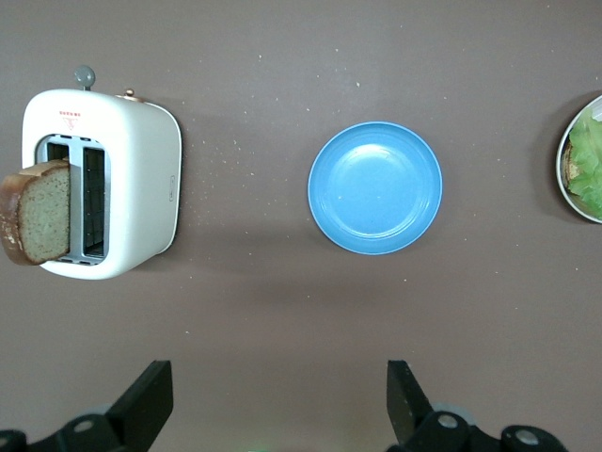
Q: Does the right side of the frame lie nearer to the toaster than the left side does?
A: no
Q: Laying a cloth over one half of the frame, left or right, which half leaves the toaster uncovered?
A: right
